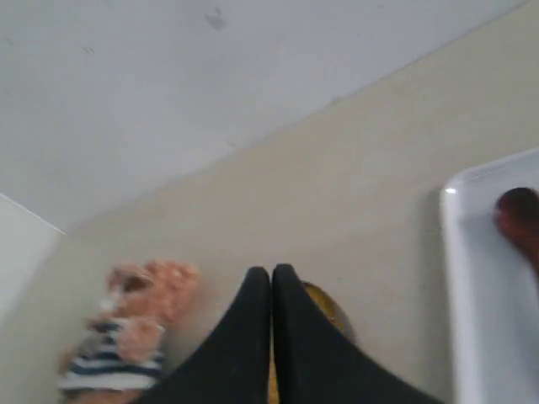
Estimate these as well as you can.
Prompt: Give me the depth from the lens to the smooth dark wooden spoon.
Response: 14.8 in

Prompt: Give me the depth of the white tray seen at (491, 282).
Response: 14.2 in

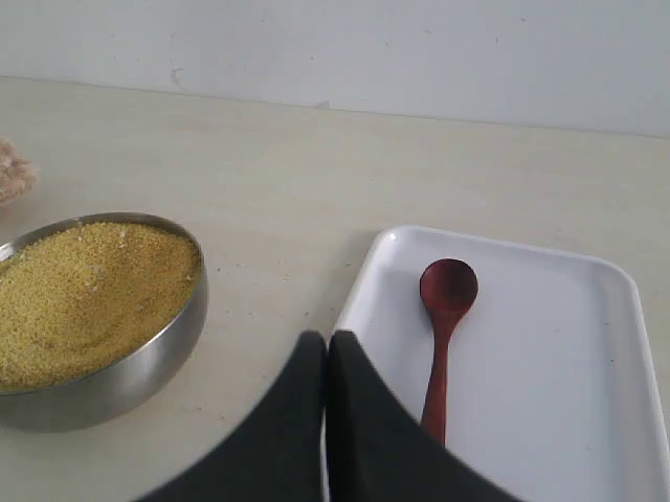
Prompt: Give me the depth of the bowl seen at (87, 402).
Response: 10.0 in

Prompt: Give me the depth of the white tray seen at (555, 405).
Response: 12.2 in

